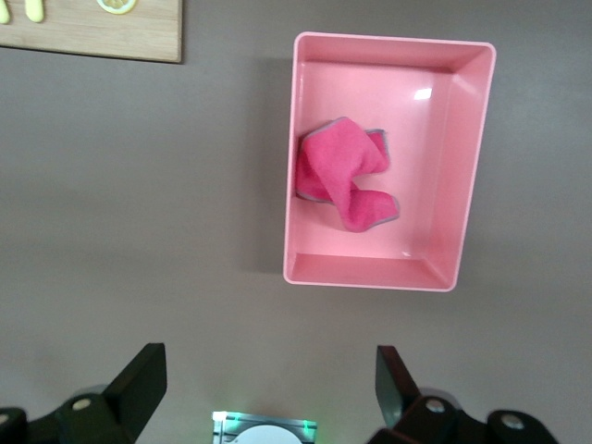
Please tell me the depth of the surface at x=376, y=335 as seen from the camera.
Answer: 0.630 m
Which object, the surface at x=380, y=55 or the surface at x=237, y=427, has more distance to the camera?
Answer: the surface at x=237, y=427
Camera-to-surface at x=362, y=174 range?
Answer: 0.565 m
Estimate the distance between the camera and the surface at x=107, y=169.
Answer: 0.565 m
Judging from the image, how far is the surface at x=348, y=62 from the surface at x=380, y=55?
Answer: 0.053 m
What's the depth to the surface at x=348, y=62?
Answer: 0.522 m
